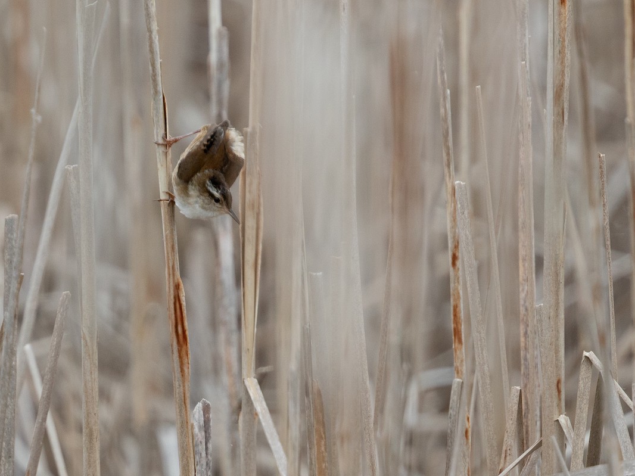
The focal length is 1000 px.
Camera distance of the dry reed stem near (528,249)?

About 679 mm.

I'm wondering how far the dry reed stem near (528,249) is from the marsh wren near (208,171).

About 295 mm.

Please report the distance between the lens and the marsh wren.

About 844 mm.

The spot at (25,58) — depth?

About 972 mm.

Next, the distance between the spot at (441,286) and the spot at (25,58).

About 477 mm.

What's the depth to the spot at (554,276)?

About 629 mm.

